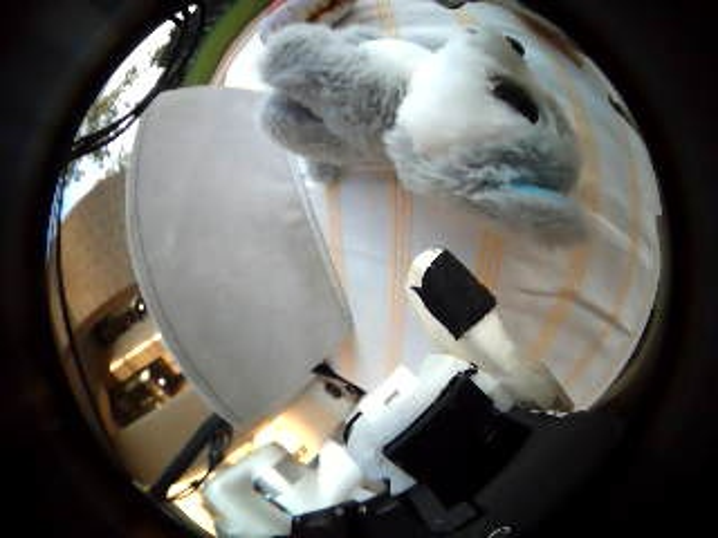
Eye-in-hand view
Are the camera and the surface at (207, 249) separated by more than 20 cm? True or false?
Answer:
False
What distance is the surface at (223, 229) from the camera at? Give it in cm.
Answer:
10.7 cm
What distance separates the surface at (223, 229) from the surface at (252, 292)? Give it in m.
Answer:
0.054 m
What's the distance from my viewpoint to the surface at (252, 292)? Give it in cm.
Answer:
12.0 cm
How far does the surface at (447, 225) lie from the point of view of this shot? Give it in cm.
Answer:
10.1 cm
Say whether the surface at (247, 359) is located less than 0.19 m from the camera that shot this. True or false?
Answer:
True
